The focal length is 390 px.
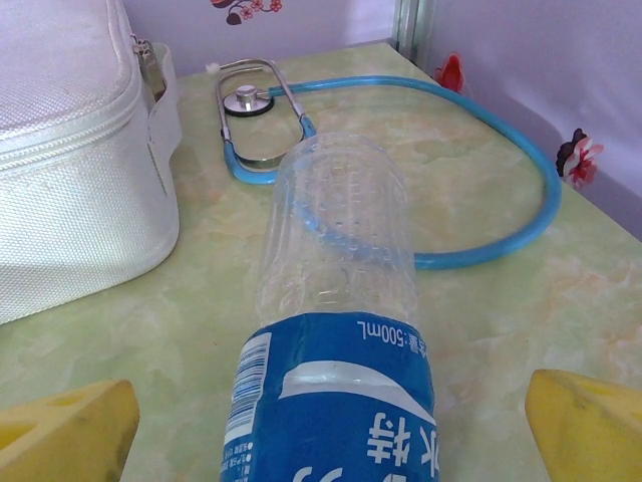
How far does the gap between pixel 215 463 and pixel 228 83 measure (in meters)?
0.323

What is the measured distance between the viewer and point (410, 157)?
284 millimetres

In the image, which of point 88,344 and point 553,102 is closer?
point 88,344

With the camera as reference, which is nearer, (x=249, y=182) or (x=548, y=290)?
(x=548, y=290)

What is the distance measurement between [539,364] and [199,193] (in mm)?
218

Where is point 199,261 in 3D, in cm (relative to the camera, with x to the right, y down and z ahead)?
(-7.0, 1.1, 21.9)

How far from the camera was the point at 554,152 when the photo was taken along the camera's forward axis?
1.059 feet

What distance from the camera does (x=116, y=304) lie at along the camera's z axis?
200 millimetres

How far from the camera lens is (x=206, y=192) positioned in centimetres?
26.1

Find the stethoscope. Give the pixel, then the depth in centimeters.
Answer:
[451, 260], 20.9 centimeters

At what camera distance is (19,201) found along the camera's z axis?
155 millimetres

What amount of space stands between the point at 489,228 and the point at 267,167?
0.492ft

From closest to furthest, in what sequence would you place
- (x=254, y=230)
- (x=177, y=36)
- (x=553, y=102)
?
(x=254, y=230), (x=553, y=102), (x=177, y=36)

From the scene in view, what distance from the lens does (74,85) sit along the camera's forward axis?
16.6 centimetres

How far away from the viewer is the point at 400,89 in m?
0.357

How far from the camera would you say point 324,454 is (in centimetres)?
9.6

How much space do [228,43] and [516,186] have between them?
31.5 centimetres

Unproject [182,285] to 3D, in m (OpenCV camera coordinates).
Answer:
(-0.076, 0.023, 0.208)
